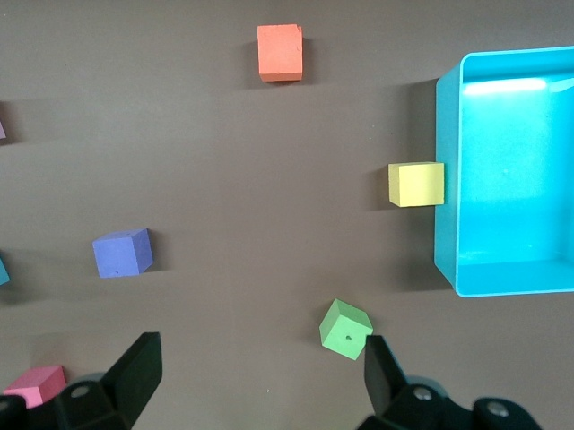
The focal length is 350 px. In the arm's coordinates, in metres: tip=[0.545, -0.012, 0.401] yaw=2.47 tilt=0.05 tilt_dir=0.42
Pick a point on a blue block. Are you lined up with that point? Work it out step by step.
Blue block: pixel (122, 253)
Spot straight below the gripper: (286, 212)
Error right in the image ≈ -0.244 m
Error up in the image ≈ -0.050 m
Image right, in the arm's axes = (cos(yaw), sin(yaw)) = (cos(2.47), sin(2.47)) = (-0.783, 0.622)
Image up, in the arm's axes = (-sin(yaw), cos(yaw)) = (-0.622, -0.783)
Move = error right · image right + error up · image up = -0.244 · (-0.783, 0.622) + (-0.050) · (-0.622, -0.783) = (0.222, -0.113) m
Goal = tip + move = (0.545, -0.012) + (0.222, -0.113) = (0.767, -0.125) m
Distance to move = √(0.222² + (-0.113)²) = 0.249 m
Lined up (within 0.02 m)? 0.249 ≥ 0.02, so no
